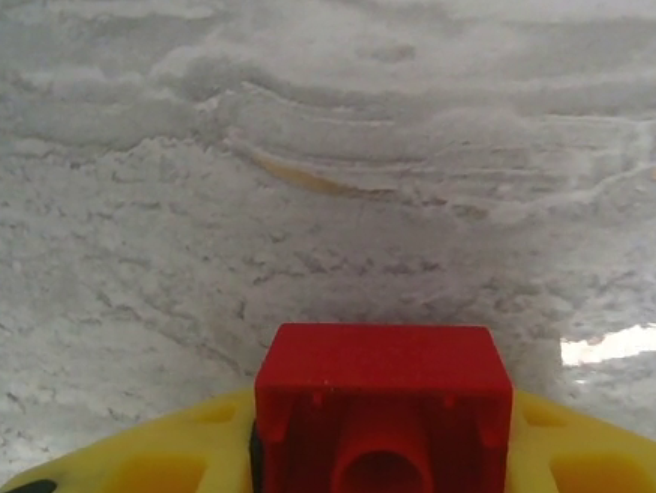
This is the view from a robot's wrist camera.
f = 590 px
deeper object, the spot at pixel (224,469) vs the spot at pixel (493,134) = the spot at pixel (493,134)
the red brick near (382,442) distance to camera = 7.4 cm
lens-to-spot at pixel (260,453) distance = 7.3 cm
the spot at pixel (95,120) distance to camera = 9.6 cm
